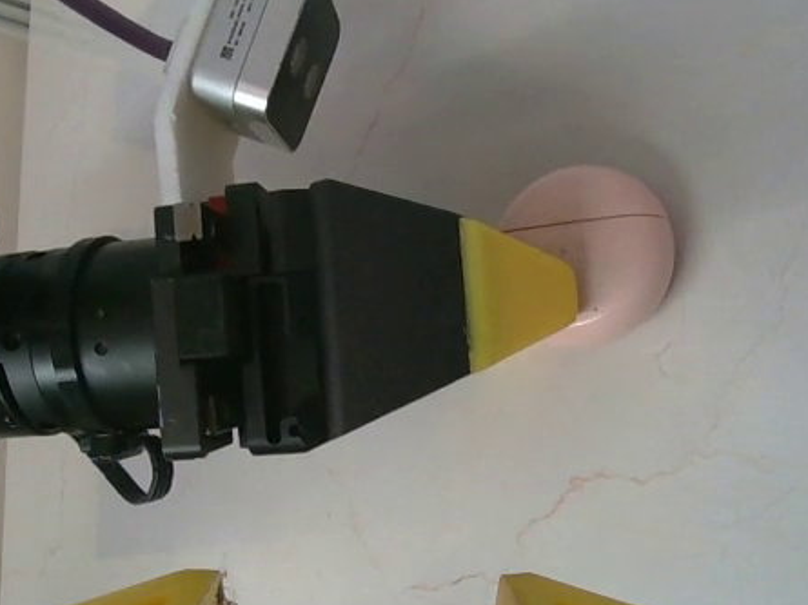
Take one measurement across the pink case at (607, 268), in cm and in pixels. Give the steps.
Physical size ≈ 4.8 cm
Edges: (562, 169), (634, 328)
Apparent size = √((634 - 562)² + (328 - 169)²) = 175 px
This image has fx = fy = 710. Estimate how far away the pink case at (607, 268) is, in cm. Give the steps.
Distance = focal length · physical size / apparent size = 710 · 4.8 / 175 = 19.5 cm
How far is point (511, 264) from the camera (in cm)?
16.0
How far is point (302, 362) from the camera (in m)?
0.15
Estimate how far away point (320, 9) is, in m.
0.18
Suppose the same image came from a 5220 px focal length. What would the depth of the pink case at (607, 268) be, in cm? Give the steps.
Distance = focal length · physical size / apparent size = 5220 · 4.8 / 175 = 143.2 cm
